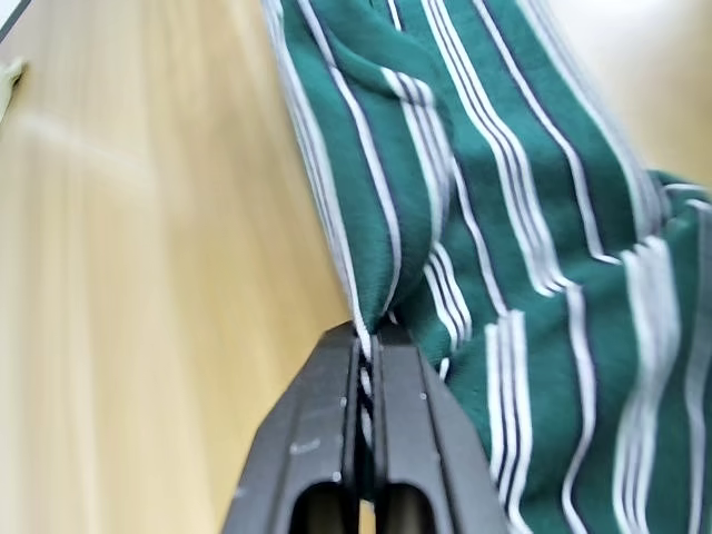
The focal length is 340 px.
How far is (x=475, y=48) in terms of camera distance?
152 millimetres

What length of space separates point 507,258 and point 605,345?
0.133ft

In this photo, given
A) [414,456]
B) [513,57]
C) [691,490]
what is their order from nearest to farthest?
1. [414,456]
2. [691,490]
3. [513,57]

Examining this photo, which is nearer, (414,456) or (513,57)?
(414,456)

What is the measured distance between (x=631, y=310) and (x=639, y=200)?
0.135 ft

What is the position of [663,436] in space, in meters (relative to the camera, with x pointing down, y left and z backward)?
(0.046, -0.094, -0.103)

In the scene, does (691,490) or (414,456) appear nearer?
(414,456)

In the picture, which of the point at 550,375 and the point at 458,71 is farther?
the point at 458,71

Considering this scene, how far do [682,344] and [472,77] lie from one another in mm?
130

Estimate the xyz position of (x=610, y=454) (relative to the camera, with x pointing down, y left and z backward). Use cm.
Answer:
(5.1, -7.7, -10.4)

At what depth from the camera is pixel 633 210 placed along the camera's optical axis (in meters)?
0.12

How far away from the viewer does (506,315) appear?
117 mm

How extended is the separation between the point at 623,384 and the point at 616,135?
93mm

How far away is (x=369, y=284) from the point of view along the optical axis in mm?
96

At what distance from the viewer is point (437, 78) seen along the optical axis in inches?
5.81

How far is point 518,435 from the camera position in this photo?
10.3cm

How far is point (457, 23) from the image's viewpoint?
0.15 metres

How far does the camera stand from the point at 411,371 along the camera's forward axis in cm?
6.9

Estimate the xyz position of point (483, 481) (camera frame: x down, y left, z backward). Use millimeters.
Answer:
(31, -19, -54)

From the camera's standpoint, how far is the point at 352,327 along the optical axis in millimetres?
84

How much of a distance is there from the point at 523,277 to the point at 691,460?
73 mm

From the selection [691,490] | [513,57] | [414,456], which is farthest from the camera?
[513,57]

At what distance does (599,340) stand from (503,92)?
108 millimetres
